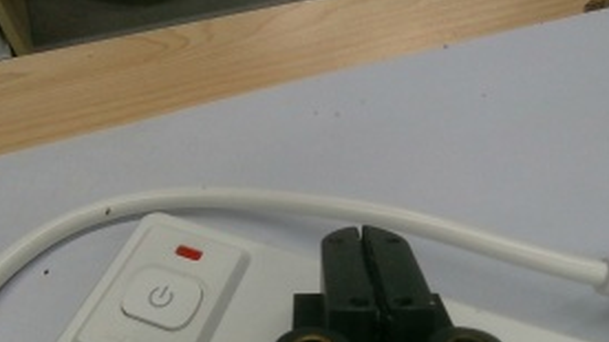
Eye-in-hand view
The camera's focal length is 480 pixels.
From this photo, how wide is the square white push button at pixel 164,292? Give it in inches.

My estimate is 0.7 in.

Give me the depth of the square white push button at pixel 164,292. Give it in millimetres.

About 114 mm from the camera.

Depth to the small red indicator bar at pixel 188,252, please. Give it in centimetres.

12.1 cm.

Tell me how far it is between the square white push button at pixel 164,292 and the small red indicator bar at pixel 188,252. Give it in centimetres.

Around 1.3 cm, point to point.

